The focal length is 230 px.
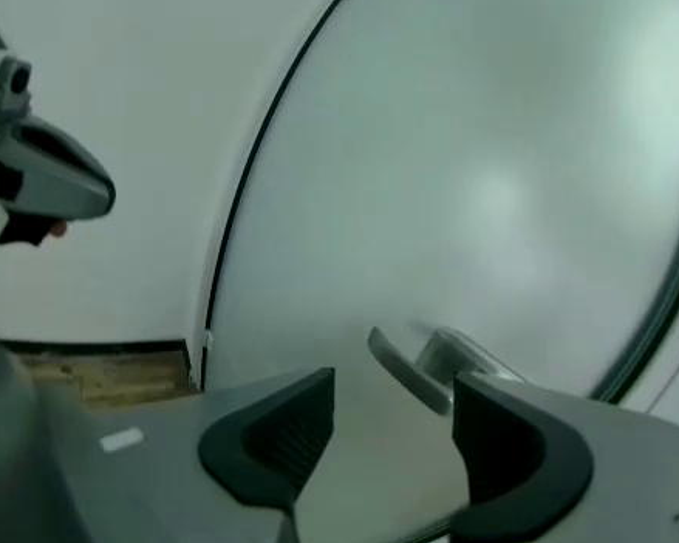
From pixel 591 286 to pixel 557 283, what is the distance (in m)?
0.032

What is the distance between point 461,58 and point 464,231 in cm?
25.4

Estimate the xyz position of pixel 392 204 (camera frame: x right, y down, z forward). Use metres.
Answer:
(0.068, -0.089, 0.295)

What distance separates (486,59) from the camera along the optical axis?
194mm

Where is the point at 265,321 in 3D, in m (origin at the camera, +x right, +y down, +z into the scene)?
(-0.173, 0.113, 0.539)

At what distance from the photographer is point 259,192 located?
616 millimetres

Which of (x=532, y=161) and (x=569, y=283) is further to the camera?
(x=532, y=161)

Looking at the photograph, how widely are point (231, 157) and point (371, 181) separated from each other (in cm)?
59.1

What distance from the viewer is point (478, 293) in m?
0.210

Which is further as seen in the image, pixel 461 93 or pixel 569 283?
pixel 461 93

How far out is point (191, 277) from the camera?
0.823 m

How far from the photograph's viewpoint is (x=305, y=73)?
0.520 metres

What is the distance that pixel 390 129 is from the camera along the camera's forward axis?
0.303m

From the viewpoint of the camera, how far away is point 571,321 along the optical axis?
143 mm

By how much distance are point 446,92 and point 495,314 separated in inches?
11.42

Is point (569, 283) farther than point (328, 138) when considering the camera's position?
No

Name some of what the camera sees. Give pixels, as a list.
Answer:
- handle [419,361]

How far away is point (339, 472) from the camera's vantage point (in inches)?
13.74
